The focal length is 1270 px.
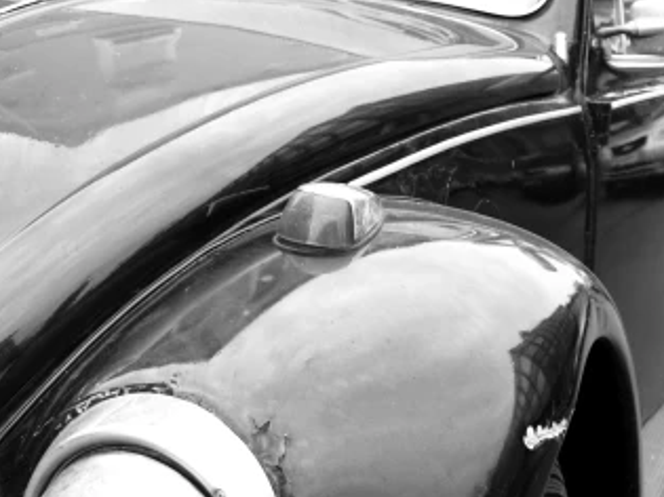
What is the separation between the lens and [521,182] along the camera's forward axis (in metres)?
2.18

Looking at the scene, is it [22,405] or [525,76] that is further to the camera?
[525,76]

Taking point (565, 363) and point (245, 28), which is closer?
point (565, 363)

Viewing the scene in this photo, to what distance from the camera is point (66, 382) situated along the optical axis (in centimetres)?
138

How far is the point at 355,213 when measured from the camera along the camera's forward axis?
60.3 inches

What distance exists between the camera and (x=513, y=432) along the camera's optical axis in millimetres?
1376

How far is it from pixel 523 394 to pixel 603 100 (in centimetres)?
123

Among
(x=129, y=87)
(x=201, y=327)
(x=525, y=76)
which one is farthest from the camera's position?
(x=525, y=76)

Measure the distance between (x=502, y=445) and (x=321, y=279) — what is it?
26cm

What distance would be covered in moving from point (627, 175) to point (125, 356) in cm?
152

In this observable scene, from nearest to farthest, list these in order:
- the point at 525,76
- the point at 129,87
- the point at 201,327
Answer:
the point at 201,327, the point at 129,87, the point at 525,76

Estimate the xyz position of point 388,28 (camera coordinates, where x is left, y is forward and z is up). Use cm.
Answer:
(-10, 218, 38)

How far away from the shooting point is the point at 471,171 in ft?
6.71

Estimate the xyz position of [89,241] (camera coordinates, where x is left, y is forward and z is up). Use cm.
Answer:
(28, 145, 1)

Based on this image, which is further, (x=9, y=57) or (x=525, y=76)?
(x=525, y=76)

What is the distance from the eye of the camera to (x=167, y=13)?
2.05 m

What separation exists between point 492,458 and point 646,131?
1.53 m

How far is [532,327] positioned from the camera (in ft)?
4.95

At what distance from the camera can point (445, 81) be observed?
203 cm

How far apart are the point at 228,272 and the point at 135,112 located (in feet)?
1.00

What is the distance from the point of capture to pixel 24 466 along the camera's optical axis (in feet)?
4.29

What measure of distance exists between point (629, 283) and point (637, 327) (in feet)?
0.35

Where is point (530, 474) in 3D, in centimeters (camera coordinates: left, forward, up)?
(-20, 138, -23)
